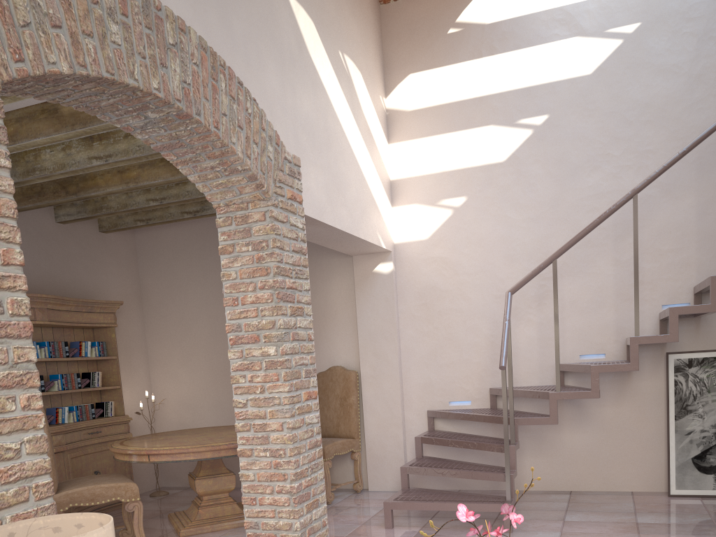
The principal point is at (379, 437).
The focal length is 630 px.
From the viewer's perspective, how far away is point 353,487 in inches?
239

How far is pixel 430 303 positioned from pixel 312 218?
1.83 meters

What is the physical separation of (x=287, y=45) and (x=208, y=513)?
3383 mm

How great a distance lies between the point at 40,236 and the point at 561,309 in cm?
465

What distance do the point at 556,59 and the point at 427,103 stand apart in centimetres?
111

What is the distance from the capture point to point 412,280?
5850mm

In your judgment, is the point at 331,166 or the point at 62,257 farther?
the point at 62,257

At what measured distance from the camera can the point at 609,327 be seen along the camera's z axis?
534 centimetres

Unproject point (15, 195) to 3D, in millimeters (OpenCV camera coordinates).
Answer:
(-3020, -2009, 5252)

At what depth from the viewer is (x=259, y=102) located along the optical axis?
3.60m

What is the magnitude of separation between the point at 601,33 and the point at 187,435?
465 cm

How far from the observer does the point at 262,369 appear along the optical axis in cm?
388

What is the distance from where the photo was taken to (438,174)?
5.64m

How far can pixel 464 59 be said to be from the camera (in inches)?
214

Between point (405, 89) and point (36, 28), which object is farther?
point (405, 89)

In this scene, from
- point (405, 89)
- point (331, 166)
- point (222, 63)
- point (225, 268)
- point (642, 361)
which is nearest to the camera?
point (222, 63)

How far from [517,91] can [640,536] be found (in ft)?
12.4

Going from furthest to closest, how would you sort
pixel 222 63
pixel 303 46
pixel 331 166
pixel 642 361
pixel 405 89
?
pixel 405 89 > pixel 642 361 > pixel 331 166 > pixel 303 46 > pixel 222 63

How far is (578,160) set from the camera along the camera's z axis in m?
5.24

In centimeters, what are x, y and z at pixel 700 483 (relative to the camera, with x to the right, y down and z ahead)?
(259, 37, 510)

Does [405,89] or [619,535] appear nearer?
[619,535]

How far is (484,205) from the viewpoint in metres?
5.54

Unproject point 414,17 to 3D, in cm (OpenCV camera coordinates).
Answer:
(31, -366, 552)
